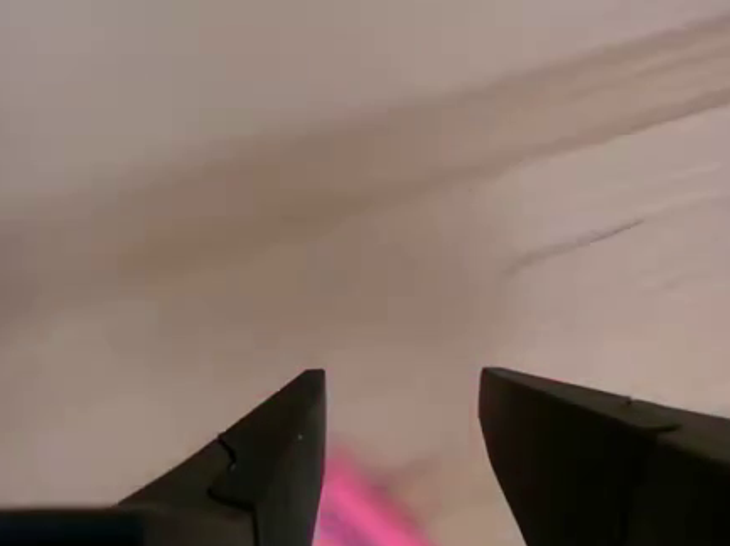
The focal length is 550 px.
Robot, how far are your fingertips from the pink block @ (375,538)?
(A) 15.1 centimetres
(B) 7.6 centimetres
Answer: B
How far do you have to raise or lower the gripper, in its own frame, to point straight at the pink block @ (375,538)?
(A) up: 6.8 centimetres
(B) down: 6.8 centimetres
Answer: B
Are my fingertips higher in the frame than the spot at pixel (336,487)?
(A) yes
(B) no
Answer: A
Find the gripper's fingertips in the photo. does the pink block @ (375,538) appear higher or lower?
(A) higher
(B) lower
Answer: B
